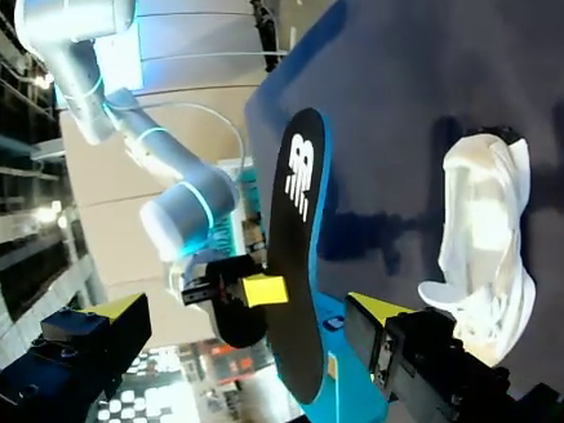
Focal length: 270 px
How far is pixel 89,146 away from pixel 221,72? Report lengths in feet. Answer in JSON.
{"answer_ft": 4.1}
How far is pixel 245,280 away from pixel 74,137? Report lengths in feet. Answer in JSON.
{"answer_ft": 7.0}
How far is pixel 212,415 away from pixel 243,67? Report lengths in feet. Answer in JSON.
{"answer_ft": 25.8}
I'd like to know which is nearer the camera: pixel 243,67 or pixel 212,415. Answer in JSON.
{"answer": "pixel 243,67"}
